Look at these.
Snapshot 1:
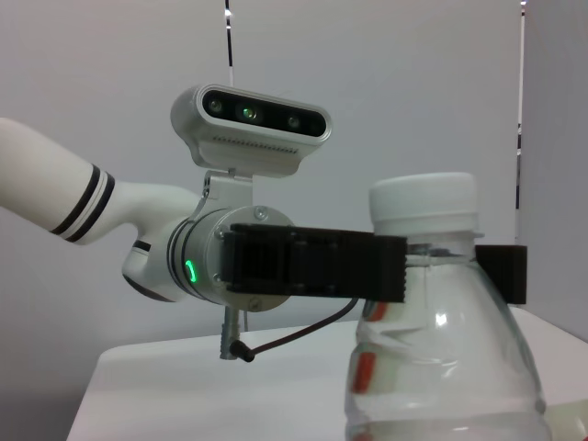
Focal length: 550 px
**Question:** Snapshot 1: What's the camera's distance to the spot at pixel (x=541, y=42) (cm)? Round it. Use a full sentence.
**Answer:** The camera sees the spot at pixel (x=541, y=42) at a depth of 73 centimeters.

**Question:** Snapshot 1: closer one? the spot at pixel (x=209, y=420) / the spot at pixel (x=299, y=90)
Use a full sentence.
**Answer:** The nearer to the camera, of the spot at pixel (x=209, y=420) and the spot at pixel (x=299, y=90), is the spot at pixel (x=209, y=420).

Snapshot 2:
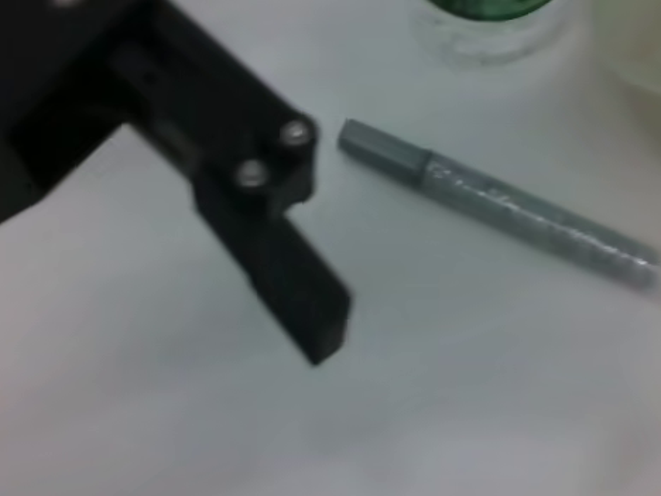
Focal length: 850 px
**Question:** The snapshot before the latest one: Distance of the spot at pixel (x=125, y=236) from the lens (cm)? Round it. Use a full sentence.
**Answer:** The camera depth at the spot at pixel (x=125, y=236) is 74 centimeters.

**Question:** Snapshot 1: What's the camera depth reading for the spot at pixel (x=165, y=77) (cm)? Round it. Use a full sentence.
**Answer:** Measured from the camera, the spot at pixel (x=165, y=77) is 71 centimeters away.

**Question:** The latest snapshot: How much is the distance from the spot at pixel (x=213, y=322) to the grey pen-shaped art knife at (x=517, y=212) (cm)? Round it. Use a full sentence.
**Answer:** Measured in 3D, the distance from the spot at pixel (x=213, y=322) to the grey pen-shaped art knife at (x=517, y=212) is 11 centimeters.

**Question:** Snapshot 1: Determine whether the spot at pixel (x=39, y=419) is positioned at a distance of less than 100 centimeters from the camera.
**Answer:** yes

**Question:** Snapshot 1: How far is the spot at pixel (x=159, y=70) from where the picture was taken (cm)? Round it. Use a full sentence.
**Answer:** The camera is separated from the spot at pixel (x=159, y=70) by 71 centimeters.

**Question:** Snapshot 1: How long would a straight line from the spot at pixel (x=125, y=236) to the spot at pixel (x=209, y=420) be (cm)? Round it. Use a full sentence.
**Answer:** Taking depth into account, the spot at pixel (x=125, y=236) and the spot at pixel (x=209, y=420) are 30 centimeters apart.

